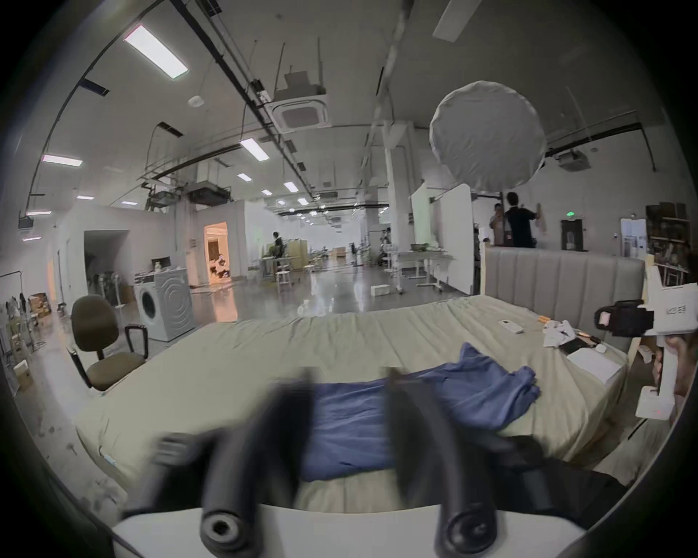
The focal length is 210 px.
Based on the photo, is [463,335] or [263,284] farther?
[263,284]

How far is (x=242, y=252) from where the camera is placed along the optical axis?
6.58 m

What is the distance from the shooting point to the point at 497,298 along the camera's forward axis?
1163 mm

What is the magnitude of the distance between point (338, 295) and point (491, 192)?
311.4 centimetres

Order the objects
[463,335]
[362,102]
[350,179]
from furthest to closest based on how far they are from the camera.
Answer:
[350,179] → [362,102] → [463,335]

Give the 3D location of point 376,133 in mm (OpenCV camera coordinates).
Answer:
(908, -4973, 5844)

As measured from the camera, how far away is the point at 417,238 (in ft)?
15.24

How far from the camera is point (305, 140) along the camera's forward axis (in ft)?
20.64

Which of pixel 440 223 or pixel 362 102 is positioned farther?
pixel 362 102

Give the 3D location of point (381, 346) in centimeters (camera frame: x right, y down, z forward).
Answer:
(13.0, 26.7, 79.8)

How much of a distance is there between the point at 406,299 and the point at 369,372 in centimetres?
269.3

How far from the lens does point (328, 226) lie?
7606 mm

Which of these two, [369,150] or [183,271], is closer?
[183,271]

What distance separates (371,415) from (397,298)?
3.01 metres

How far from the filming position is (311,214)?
7501 millimetres

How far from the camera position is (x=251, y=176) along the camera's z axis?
6.83m

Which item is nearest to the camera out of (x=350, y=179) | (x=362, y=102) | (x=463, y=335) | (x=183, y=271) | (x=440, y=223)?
(x=463, y=335)

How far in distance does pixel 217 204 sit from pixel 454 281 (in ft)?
25.55

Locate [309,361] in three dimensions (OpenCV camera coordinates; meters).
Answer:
(-0.149, 0.300, 0.716)

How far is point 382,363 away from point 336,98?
6.42m

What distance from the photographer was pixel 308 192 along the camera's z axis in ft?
24.34

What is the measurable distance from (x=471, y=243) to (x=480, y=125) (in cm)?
209.8

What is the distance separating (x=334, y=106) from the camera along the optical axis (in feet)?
15.07
